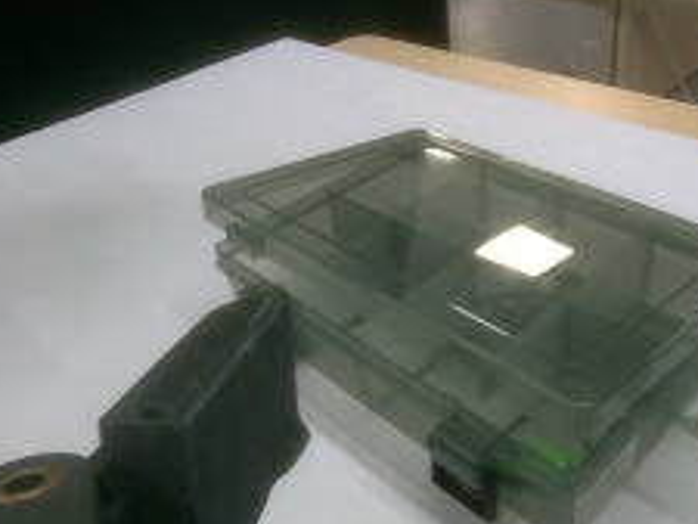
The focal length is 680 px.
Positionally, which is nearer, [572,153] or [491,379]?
[491,379]

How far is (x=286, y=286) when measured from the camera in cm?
29.6

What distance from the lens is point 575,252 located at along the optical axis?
0.276 m

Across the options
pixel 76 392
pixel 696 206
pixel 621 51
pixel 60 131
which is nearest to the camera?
pixel 76 392

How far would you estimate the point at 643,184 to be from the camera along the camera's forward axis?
37.7 cm

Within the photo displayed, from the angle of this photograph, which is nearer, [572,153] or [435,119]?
[572,153]

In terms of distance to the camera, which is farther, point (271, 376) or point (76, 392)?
point (76, 392)

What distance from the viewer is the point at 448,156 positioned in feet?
1.182

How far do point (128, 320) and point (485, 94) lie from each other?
31.2 centimetres

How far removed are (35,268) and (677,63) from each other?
81.72 inches

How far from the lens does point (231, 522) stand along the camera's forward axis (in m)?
0.078

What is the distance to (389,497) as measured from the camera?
237 mm

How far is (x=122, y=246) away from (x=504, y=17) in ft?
9.123

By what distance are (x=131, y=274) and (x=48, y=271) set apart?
0.051 metres

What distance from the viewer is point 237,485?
8.0 centimetres

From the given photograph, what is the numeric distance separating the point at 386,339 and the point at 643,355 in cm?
9.4

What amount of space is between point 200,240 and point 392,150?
0.407 ft

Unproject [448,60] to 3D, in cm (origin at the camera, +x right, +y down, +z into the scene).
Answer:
(9.8, -19.5, 65.2)

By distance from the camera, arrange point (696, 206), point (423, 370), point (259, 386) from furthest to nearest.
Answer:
1. point (696, 206)
2. point (423, 370)
3. point (259, 386)

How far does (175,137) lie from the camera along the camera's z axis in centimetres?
52.3

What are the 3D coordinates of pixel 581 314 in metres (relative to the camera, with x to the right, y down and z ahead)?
(0.086, 0.019, 0.239)

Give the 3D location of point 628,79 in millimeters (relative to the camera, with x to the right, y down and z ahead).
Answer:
(786, -519, 1820)

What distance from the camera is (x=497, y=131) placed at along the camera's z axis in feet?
1.518
